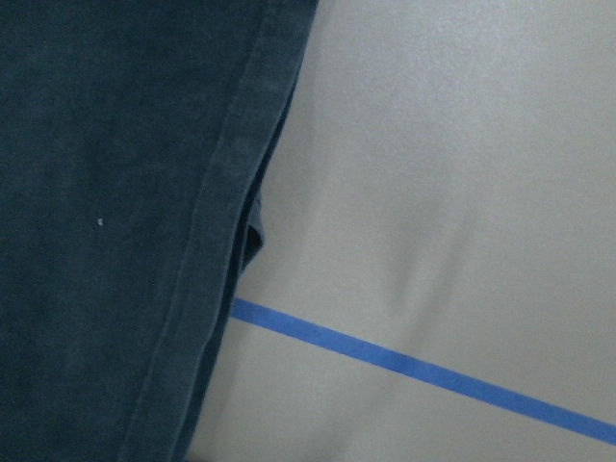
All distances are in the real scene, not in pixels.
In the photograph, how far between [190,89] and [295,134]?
0.165ft

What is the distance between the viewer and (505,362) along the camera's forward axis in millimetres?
223

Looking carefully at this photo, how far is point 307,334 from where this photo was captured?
0.700 feet

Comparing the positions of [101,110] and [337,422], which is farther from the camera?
[337,422]

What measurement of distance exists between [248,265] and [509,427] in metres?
0.156

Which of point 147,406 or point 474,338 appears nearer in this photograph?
point 147,406

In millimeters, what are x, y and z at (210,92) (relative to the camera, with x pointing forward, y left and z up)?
(194, 43, 59)

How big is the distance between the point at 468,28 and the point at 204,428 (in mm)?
228

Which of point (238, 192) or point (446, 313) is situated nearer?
point (238, 192)

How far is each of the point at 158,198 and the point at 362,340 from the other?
11.6 centimetres

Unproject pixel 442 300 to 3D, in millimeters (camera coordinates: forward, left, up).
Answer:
(218, -65, -35)

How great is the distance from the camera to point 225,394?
0.695 ft

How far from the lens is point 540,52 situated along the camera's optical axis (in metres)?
0.216

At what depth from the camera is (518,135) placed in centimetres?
21.7

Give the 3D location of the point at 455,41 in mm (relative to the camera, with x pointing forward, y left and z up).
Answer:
(211, -70, 89)

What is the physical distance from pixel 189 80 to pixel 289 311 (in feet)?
0.373

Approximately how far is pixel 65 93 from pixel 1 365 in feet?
0.401

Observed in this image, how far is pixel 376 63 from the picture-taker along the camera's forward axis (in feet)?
0.682

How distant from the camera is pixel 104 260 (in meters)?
0.196

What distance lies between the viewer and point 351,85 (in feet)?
0.679

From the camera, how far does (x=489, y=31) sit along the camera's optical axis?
8.37 inches
